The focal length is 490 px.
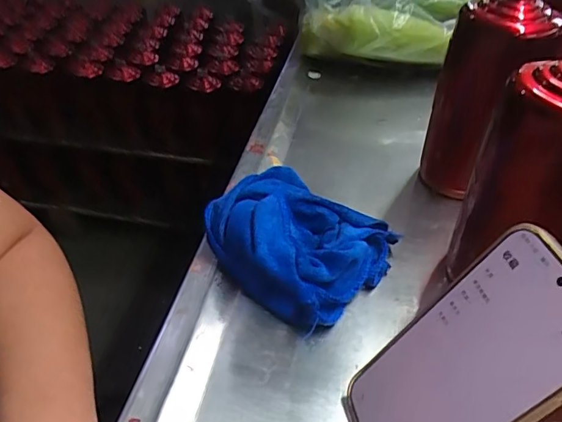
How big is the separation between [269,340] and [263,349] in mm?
10

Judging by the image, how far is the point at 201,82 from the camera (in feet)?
3.25

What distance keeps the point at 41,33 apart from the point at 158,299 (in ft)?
2.32

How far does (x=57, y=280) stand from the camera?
348 millimetres

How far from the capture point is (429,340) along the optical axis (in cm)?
27.1

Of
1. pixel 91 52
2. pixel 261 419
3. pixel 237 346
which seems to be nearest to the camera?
pixel 261 419

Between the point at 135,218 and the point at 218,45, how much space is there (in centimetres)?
47.5

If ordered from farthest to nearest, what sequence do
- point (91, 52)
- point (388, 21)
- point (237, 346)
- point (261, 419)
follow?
point (91, 52) > point (388, 21) > point (237, 346) > point (261, 419)

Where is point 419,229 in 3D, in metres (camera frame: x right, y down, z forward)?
(0.128, 0.017, 0.452)

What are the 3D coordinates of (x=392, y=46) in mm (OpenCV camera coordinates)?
(135, -198, 592)

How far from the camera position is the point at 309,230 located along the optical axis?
0.41 meters

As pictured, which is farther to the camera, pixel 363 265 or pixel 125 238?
pixel 125 238

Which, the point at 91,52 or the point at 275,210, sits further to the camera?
the point at 91,52

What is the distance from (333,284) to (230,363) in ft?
0.31

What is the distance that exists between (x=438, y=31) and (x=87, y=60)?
0.77m

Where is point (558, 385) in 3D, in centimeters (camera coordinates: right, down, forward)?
(11.7, 7.3, 20.6)

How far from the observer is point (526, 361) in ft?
0.72

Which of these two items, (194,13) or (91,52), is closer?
(91,52)

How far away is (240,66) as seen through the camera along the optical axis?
1058 mm

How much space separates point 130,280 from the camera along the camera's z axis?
1.30 meters

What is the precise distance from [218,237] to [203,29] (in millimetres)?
923

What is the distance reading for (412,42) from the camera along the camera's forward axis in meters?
0.59

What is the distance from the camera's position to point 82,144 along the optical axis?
44.87 inches
